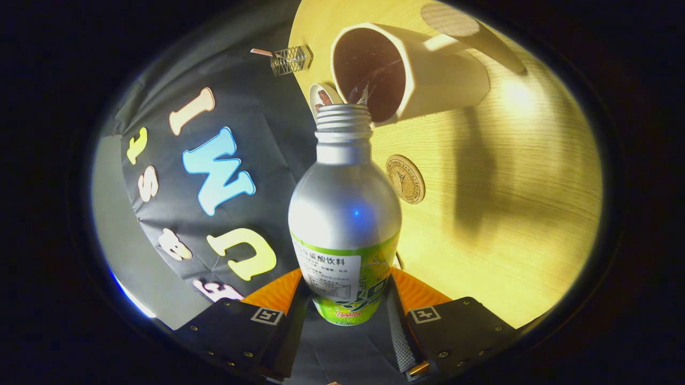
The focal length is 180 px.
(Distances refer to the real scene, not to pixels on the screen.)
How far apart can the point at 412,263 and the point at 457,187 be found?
0.386 meters

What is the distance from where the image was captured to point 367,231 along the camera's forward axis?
0.076 meters

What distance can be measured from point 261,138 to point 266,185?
0.231 meters

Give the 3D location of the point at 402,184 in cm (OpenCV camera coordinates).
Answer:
(10.7, -3.3, 32.7)

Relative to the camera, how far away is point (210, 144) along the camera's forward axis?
55.8cm

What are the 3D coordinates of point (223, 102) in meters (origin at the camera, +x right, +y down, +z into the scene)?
(-0.559, -0.502, 0.519)

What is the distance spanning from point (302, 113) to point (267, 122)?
5.90 inches

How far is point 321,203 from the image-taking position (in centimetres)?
7.6

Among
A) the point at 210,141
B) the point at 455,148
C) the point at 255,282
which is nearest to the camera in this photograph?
the point at 455,148

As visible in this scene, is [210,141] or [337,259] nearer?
[337,259]

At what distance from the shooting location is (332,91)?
328 millimetres

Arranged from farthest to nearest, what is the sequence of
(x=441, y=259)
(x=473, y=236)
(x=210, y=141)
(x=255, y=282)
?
(x=255, y=282) > (x=210, y=141) > (x=441, y=259) > (x=473, y=236)

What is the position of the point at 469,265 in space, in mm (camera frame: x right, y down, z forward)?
(226, 141, 246)

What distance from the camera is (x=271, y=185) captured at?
67.4 centimetres

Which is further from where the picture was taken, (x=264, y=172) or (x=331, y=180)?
(x=264, y=172)

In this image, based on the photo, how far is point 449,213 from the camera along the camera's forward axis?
24.8cm

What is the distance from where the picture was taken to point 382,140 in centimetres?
31.1

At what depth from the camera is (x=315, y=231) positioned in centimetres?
7.7

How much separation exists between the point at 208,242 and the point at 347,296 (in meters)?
0.892

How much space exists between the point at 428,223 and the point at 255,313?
1.083 ft

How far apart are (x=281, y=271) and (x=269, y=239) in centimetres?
20.9

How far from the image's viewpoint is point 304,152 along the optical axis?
0.675 metres

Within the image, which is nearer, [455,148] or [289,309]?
[289,309]
